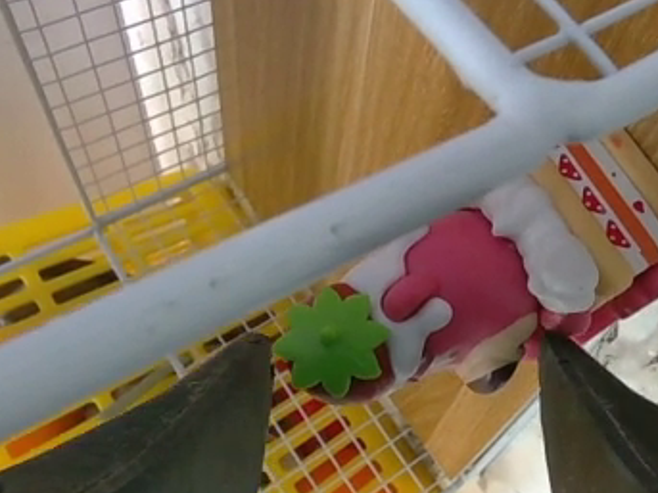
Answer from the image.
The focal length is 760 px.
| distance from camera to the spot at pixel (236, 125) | 34.4 centimetres |
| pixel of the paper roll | not in this picture |
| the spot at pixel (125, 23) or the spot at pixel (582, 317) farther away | the spot at pixel (125, 23) |
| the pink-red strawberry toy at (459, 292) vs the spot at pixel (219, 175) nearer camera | the pink-red strawberry toy at (459, 292) |
